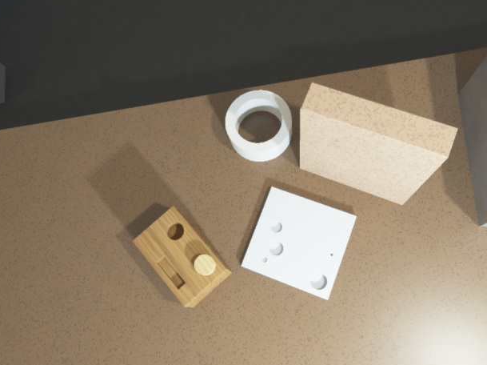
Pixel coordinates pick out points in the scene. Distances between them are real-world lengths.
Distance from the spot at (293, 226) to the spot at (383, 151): 22.0 centimetres
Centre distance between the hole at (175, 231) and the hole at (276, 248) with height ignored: 15.0 centimetres
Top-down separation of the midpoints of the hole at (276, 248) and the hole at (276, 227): 3.4 centimetres
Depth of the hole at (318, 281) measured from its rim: 1.0 centimetres
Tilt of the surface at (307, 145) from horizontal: 90°
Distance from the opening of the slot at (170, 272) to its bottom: 1.0 centimetres
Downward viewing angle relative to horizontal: 74°
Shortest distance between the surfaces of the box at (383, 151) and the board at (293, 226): 4.4 centimetres
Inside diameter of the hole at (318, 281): 2.6 centimetres
